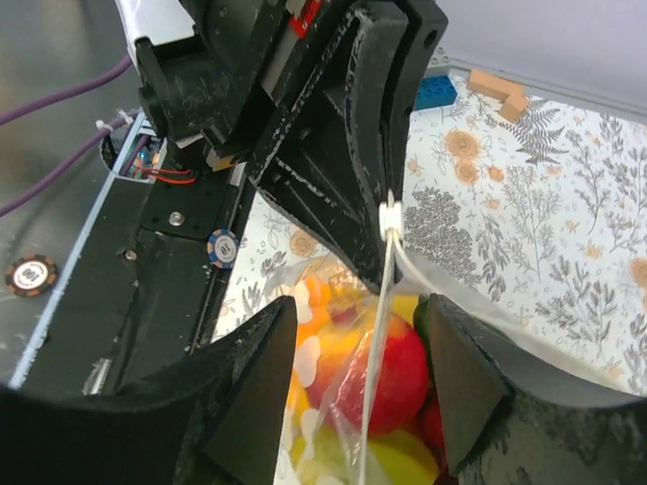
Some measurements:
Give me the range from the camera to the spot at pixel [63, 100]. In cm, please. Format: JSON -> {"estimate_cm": 51.4}
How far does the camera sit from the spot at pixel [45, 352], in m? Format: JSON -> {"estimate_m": 0.396}
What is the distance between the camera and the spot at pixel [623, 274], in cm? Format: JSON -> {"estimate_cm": 49.0}
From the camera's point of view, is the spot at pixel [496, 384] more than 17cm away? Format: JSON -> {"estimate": false}
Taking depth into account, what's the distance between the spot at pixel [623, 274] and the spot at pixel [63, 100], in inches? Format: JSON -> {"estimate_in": 25.9}
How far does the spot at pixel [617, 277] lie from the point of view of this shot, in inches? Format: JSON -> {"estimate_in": 19.2}
